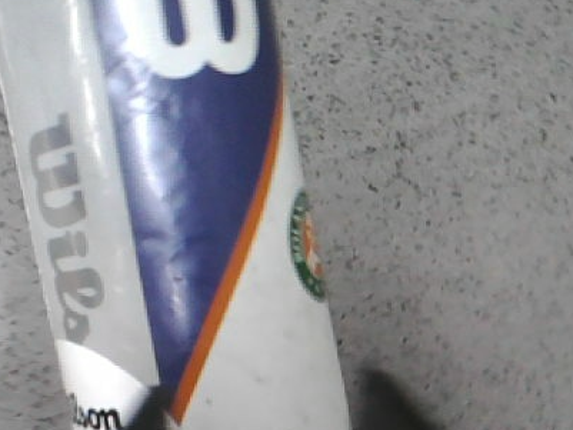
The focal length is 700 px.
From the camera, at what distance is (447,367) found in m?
0.257

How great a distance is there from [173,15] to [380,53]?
0.161 meters

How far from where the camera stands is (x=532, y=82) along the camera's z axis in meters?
0.270

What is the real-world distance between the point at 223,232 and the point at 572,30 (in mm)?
218

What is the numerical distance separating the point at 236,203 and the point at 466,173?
17.1 centimetres

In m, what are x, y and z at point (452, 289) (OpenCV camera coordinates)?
(0.060, 0.027, 0.259)

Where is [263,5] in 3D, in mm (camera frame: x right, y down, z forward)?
(-4, -34, 115)

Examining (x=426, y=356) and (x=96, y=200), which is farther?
(x=426, y=356)

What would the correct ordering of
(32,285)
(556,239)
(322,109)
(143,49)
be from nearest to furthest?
1. (143,49)
2. (32,285)
3. (322,109)
4. (556,239)

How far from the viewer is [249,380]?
10.4cm

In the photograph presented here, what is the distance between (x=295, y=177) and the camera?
0.117 meters

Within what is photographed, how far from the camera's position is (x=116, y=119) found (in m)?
0.104

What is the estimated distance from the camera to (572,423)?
0.889 ft

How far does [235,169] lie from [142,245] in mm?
18

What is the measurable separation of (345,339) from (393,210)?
0.160 ft

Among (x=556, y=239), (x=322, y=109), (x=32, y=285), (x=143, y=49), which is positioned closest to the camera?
(x=143, y=49)

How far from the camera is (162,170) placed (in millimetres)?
104

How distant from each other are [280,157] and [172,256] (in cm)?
2.4

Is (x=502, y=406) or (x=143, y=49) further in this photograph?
(x=502, y=406)

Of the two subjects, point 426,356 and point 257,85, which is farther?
point 426,356

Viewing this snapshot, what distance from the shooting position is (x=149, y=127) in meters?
0.105

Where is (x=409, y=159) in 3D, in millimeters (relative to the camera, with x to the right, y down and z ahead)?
(44, -20, 255)

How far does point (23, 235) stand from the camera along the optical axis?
8.57 inches
